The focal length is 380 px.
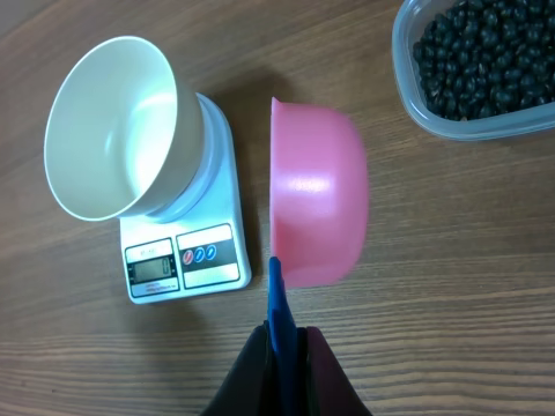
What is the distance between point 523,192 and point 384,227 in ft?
0.344

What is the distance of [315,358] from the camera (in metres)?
0.073

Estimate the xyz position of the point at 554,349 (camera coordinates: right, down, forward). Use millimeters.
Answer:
(190, 97, 249)

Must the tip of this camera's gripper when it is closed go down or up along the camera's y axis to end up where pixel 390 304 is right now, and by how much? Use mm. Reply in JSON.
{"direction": "down", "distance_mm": 44}

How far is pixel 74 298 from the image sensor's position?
477 mm

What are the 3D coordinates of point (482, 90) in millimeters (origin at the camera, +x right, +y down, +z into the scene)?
(138, -79, 246)

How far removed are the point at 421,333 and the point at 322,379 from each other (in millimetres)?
256

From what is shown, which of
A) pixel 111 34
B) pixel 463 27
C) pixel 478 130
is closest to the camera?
pixel 478 130

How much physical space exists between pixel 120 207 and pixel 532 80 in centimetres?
35.8

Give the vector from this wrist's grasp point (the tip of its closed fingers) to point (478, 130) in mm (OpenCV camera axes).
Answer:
(121, -83, 131)

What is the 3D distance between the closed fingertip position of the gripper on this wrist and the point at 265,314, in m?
0.267

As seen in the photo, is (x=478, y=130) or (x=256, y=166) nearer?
(x=478, y=130)

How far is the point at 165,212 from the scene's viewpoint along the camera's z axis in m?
0.369

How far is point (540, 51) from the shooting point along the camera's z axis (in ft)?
0.755

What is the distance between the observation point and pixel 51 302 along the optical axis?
19.58 inches

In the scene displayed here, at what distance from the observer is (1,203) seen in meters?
0.582

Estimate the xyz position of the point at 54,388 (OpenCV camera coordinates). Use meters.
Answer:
(-0.278, 0.227, 0.474)

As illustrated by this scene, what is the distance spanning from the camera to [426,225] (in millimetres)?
297

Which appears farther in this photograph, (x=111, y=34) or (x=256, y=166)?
(x=111, y=34)

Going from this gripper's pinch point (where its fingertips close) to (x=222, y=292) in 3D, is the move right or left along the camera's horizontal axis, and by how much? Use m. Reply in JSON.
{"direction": "left", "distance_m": 0.057}

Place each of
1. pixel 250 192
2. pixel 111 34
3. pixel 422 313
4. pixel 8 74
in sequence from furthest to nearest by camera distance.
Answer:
pixel 8 74
pixel 111 34
pixel 250 192
pixel 422 313

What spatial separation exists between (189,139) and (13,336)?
0.429 metres

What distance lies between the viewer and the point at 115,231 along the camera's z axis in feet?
1.506

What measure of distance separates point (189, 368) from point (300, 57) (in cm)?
33.4

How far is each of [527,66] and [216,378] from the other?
0.364m

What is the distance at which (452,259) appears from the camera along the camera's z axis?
28.5 cm

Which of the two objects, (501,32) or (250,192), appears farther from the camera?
(250,192)
